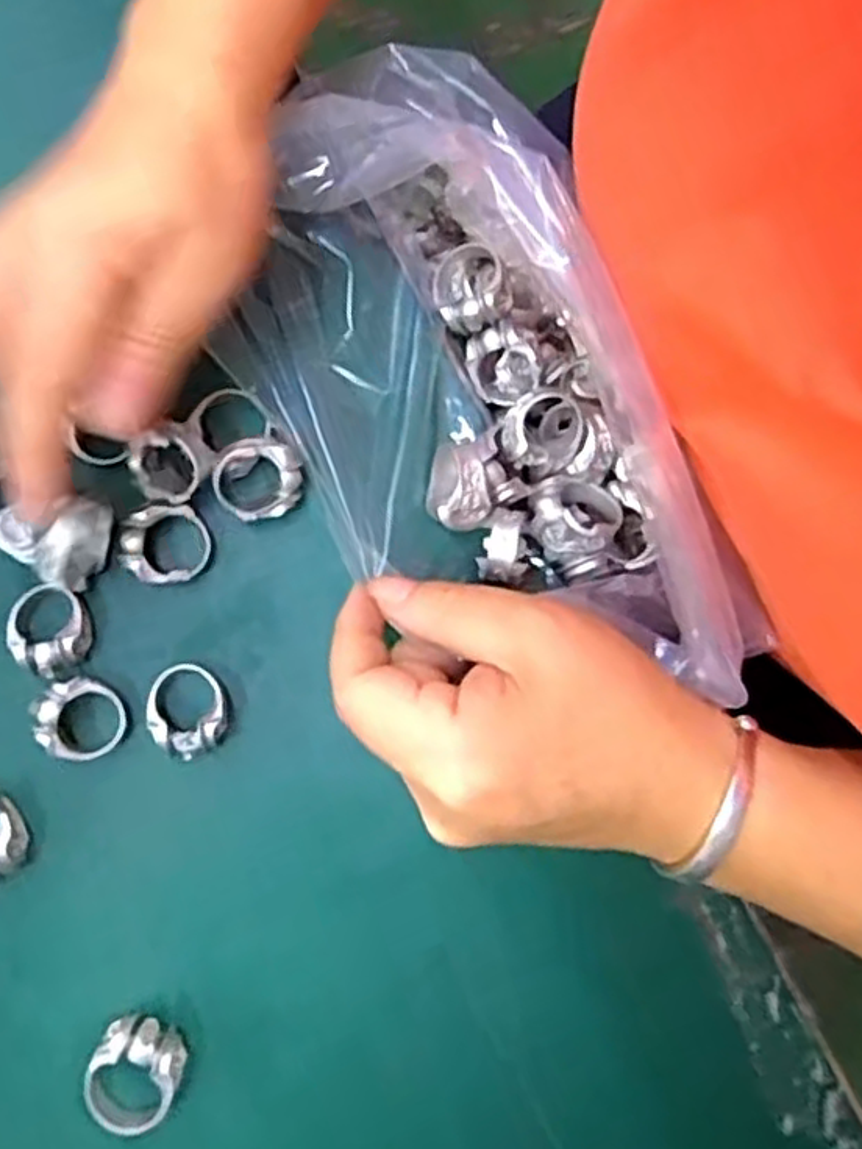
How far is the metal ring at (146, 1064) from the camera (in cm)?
28.5
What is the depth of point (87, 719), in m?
0.299
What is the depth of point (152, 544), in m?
0.310
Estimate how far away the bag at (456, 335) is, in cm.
30.9
